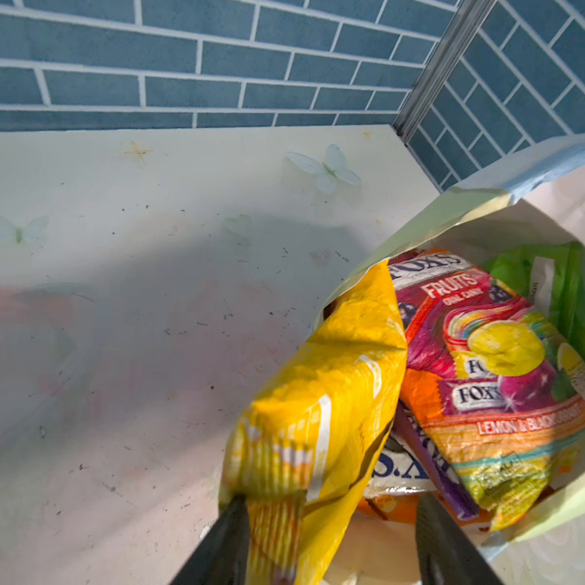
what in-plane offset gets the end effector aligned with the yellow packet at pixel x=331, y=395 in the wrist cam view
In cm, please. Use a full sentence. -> To point right at the yellow packet at pixel x=331, y=395, I need to shift 0.1 cm to the right and 3.0 cm up.
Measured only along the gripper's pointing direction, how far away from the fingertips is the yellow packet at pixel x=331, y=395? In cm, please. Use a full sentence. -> The along-axis distance from the fingertips to the yellow packet at pixel x=331, y=395 works out to 1.0 cm.
